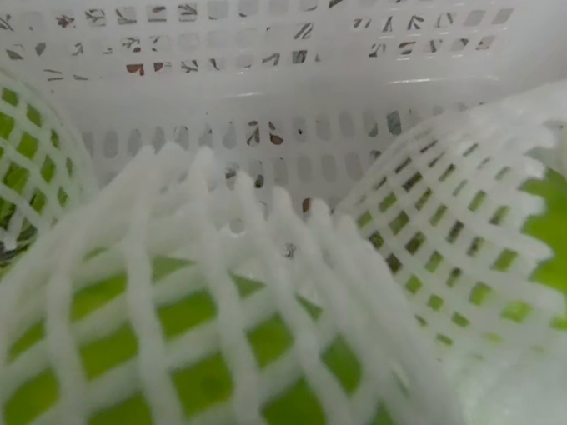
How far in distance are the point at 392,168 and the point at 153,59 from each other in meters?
0.092

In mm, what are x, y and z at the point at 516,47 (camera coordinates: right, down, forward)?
(84, -58, 215)

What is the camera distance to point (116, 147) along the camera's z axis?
0.209 m

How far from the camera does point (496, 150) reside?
12.8 cm

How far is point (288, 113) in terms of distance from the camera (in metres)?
0.220

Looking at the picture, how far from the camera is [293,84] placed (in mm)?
216

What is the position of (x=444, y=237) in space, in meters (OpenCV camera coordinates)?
(0.034, 0.004, 0.131)

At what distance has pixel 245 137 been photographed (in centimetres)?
21.7

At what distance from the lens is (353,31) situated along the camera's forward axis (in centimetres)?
19.6

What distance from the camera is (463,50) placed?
0.214 meters

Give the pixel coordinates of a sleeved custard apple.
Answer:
(186, 407)

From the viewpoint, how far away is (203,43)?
0.190 meters

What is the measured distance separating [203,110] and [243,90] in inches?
0.68
